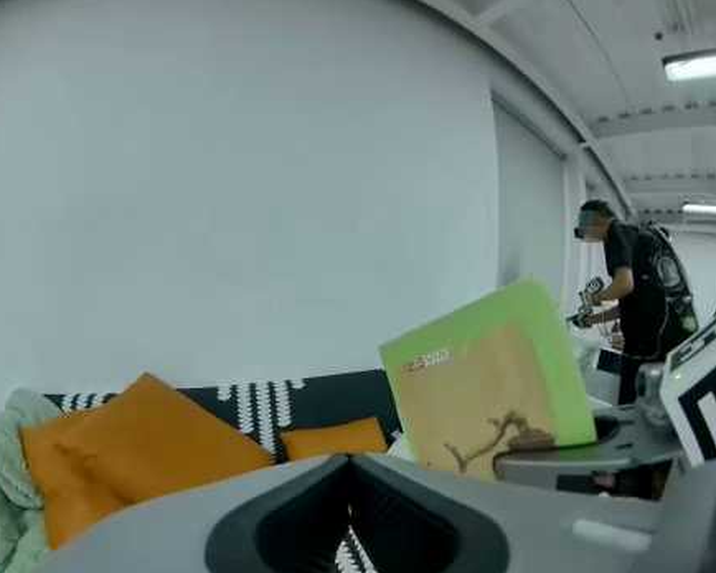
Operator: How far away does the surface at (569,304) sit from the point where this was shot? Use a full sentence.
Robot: The z-distance from the camera to the surface at (569,304) is 85.2 inches.
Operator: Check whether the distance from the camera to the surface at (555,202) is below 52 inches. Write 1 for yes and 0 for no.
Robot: 0
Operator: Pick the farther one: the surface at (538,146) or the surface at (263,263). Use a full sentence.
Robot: For the surface at (538,146) versus the surface at (263,263), the deeper object is the surface at (538,146).
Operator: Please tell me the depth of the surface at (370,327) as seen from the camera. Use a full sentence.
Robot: The camera is separated from the surface at (370,327) by 38.9 inches.
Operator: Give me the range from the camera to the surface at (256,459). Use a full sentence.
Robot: The z-distance from the camera to the surface at (256,459) is 23.6 inches.
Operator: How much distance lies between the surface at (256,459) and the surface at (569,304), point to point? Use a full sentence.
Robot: A string stretched from the surface at (256,459) to the surface at (569,304) would measure 117.6 inches.
